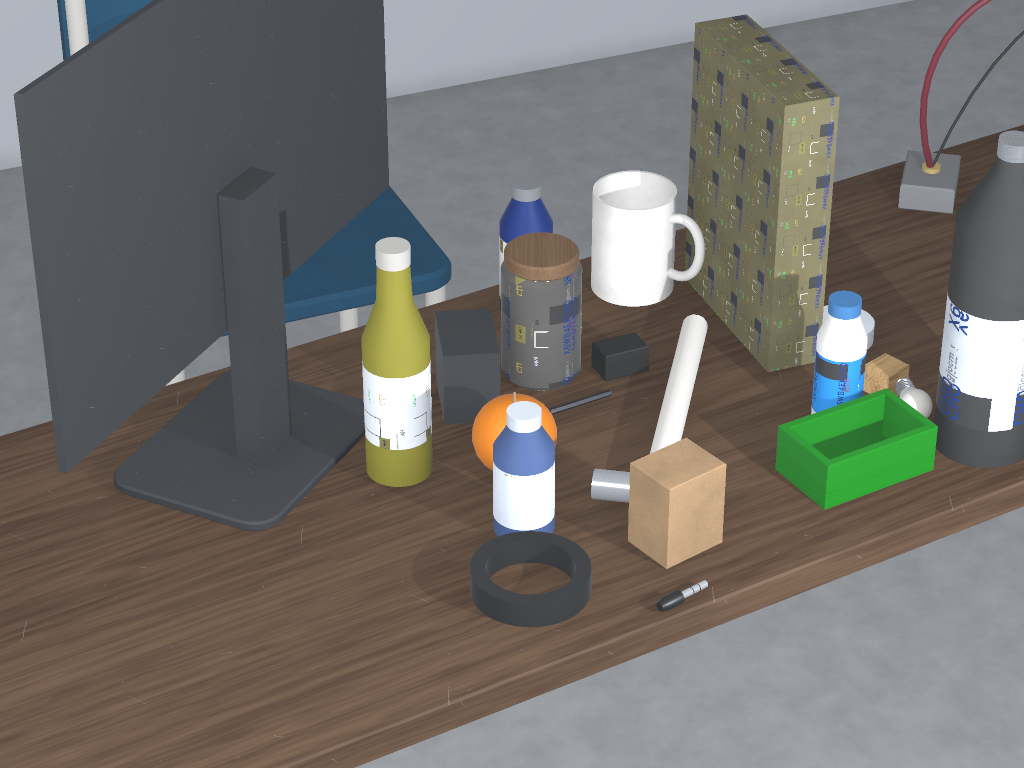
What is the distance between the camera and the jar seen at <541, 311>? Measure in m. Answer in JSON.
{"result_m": 2.33}
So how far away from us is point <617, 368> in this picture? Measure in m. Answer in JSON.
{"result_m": 2.39}
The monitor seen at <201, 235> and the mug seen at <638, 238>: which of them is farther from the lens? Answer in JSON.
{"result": "mug"}
